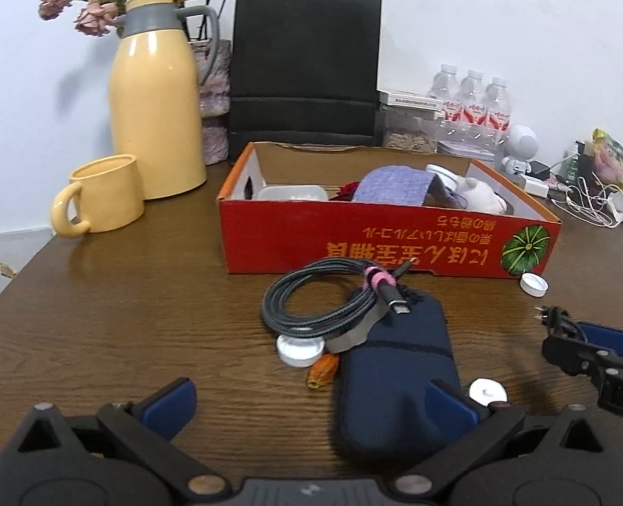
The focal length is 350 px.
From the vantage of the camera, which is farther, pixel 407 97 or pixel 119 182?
pixel 407 97

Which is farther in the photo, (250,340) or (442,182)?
(442,182)

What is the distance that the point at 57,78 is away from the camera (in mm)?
588

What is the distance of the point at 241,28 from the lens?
0.51 metres

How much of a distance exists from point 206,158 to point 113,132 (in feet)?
0.68

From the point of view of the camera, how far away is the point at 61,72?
58.2 centimetres

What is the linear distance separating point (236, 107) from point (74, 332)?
47.2 cm

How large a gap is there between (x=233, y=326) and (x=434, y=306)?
0.15 metres

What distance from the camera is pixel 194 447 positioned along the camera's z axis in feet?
0.53

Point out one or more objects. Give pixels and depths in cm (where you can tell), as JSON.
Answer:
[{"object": "red cardboard box", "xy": [387, 251], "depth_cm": 29.8}, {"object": "yellow mug", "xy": [98, 194], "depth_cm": 36.1}, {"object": "white disc", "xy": [486, 390], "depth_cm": 18.3}, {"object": "grey braided cable", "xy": [311, 303]}]

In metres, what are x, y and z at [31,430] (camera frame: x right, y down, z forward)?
(-0.074, 0.043, 0.061)

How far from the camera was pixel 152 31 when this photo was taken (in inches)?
14.83

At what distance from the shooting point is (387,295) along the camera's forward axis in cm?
20.8

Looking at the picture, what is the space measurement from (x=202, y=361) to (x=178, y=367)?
17mm

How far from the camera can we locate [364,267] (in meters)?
0.26

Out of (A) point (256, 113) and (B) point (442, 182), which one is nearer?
(B) point (442, 182)

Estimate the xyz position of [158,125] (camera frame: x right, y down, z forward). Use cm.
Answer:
(-20.6, -17.9, 42.5)

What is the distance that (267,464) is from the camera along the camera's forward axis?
0.15m
